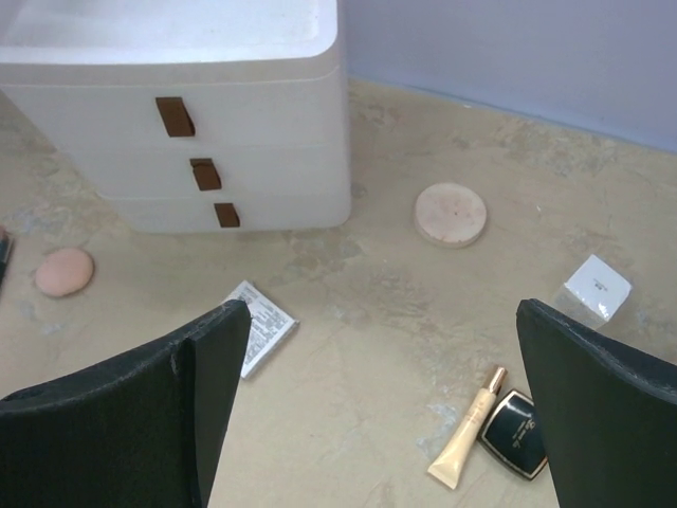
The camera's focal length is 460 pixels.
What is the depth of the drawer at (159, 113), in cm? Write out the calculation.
Physical size ~ 25.9 cm
Edges: (31, 120), (345, 105)
Size in pixels = sqrt((345 - 31)**2 + (120 - 105)**2) = 314 px
Depth = focal length * physical size / size in pixels = 460 * 25.9 / 314 = 37.9 cm
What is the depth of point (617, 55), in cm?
55.0
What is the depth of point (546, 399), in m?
0.124
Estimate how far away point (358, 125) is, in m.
0.627
